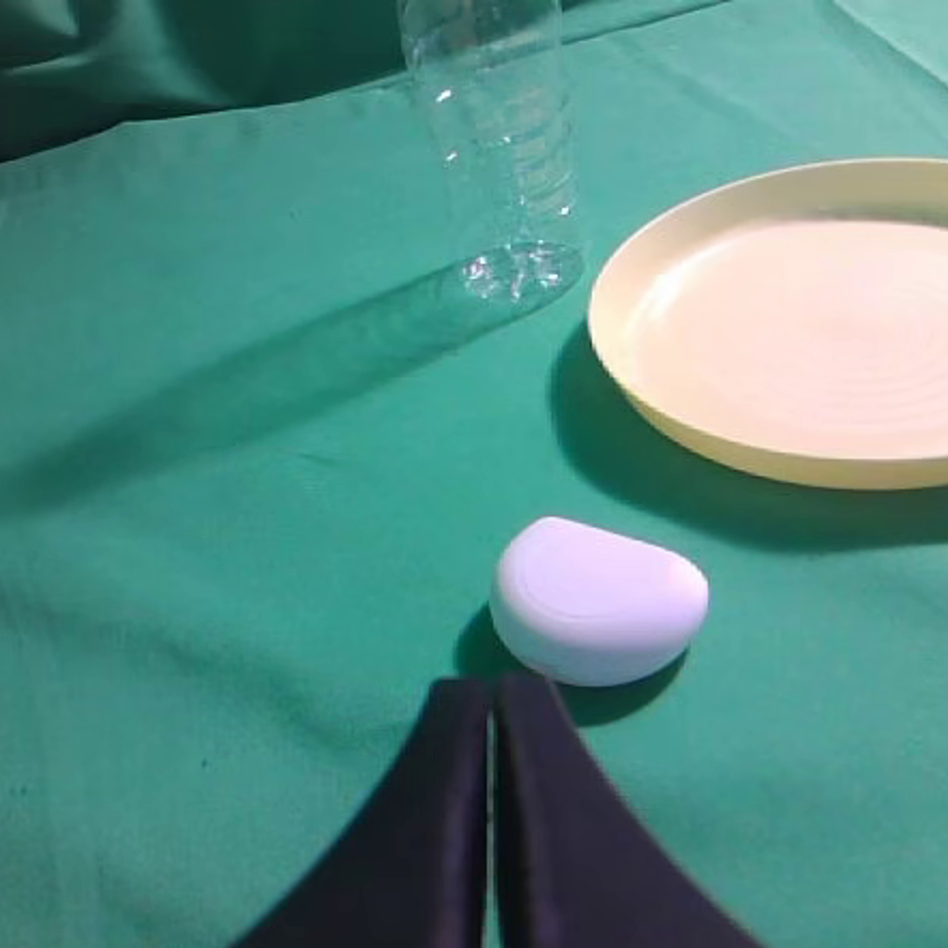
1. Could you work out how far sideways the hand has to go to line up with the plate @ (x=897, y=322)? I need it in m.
right by 0.14m
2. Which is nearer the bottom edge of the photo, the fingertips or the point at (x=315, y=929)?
the point at (x=315, y=929)
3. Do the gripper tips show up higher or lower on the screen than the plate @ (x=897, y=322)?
lower
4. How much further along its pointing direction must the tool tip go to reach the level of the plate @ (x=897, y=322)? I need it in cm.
27cm
